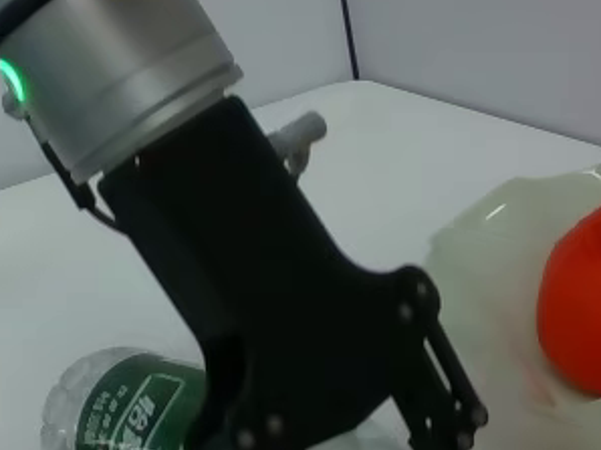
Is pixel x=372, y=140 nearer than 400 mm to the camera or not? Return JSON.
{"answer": false}
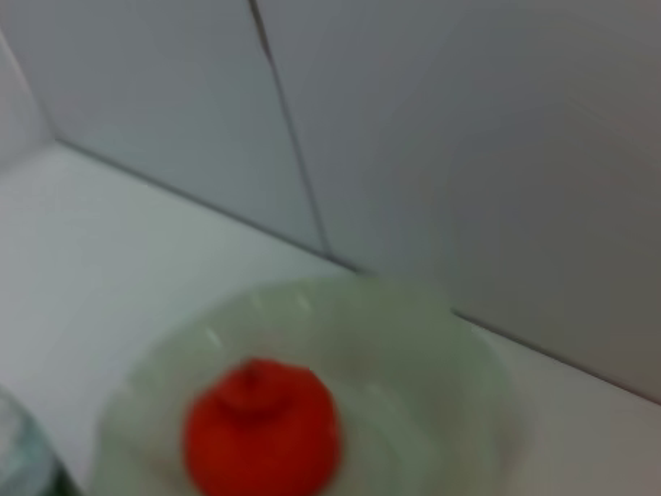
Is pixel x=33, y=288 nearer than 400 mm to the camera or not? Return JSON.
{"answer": false}
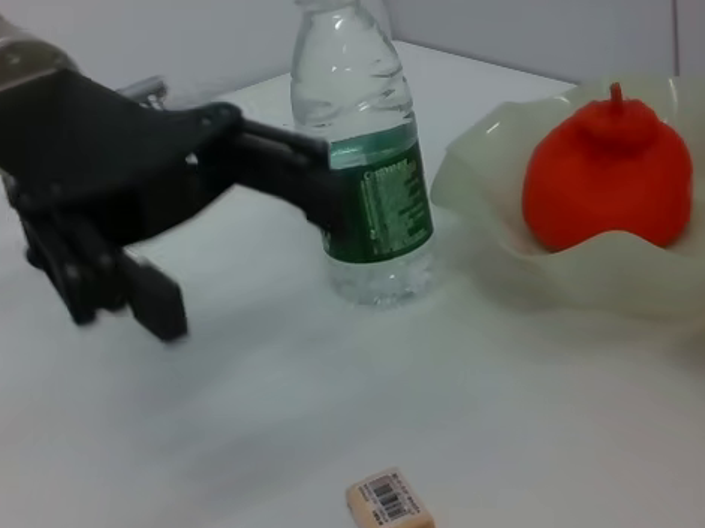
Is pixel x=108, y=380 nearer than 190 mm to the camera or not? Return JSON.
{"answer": false}
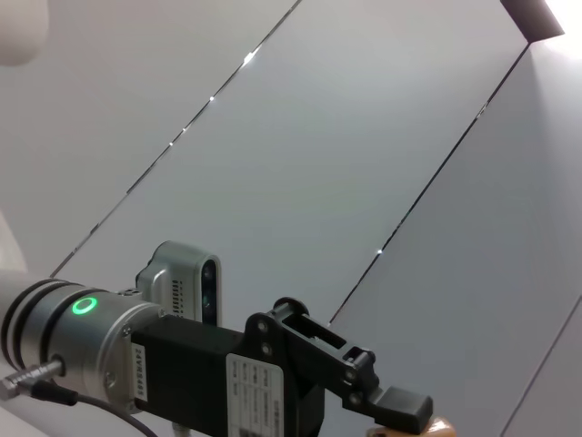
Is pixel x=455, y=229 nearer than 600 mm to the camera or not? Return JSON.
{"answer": false}
